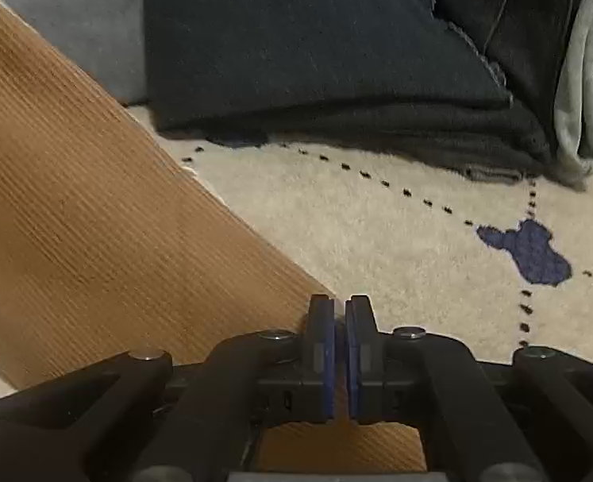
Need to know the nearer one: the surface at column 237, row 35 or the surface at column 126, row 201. surface at column 126, row 201
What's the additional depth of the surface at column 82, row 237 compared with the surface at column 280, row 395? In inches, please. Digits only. 2.2
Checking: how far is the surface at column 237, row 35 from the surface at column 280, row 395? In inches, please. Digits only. 11.8
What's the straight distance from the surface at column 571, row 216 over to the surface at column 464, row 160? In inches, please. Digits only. 3.4
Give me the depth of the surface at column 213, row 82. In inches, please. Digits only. 13.4
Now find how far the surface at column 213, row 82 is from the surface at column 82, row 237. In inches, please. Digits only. 8.5
